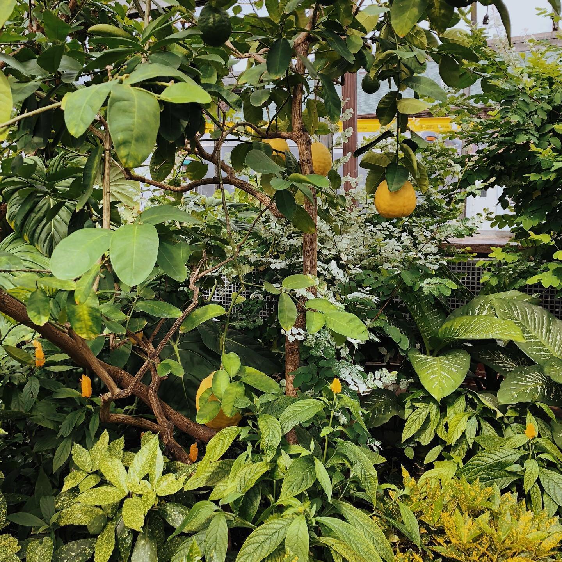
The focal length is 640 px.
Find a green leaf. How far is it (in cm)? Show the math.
Pixel: (480, 328)
Edges: (441, 327), (522, 333)
Size in the image = sqrt((522 - 441)^2 + (333 - 327)^2) = 81 px
Actual size: about 24.8 cm
Depth = focal length * actual size / size in the image = 640 * 24.8 / 81 = 196.0 cm
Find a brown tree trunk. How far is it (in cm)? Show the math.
Pixel: (307, 237)
Edges: (293, 443), (307, 41)
Size in the image = sqrt((307 - 293)^2 + (443 - 41)^2) = 402 px
Actual size: about 107.0 cm
Depth = focal length * actual size / size in the image = 640 * 107.0 / 402 = 170.3 cm
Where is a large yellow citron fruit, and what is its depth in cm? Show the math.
Pixel: (221, 415)
Edges: (201, 381), (226, 426)
Size in the image = sqrt((226 - 201)^2 + (426 - 381)^2) = 51 px
Actual size: about 13.3 cm
Depth = focal length * actual size / size in the image = 640 * 13.3 / 51 = 166.9 cm
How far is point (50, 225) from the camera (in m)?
1.922
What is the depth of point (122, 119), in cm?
107.4
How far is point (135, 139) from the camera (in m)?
1.075
